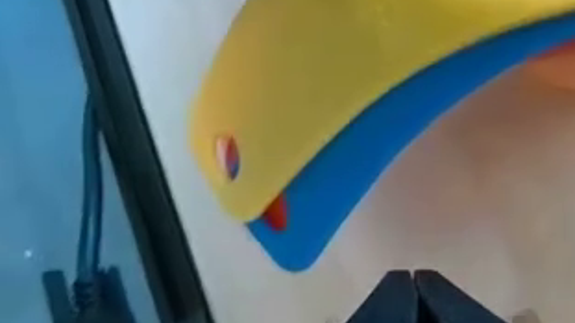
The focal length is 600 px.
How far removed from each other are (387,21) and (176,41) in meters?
0.13

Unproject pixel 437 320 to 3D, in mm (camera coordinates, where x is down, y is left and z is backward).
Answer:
(22, -21, -81)

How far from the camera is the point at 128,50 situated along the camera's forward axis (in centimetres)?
23.2

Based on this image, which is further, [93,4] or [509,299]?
[93,4]

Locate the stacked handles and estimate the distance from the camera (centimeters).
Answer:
[267, 200], 12.5 centimeters

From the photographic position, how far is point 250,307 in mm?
189

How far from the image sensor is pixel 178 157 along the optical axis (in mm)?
213

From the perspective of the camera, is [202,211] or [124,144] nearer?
[202,211]

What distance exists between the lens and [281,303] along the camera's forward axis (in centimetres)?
18.3

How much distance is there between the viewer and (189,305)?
0.664ft

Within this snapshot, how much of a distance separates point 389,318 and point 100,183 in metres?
0.16

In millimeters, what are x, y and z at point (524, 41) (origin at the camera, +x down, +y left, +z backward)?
(-18, -36, -90)

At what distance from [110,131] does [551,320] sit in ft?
0.55

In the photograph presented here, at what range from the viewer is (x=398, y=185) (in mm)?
164

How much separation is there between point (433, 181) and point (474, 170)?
0.038 ft

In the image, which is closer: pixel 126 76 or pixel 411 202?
pixel 411 202

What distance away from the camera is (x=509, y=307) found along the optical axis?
5.65 inches

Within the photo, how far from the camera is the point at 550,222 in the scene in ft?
0.46
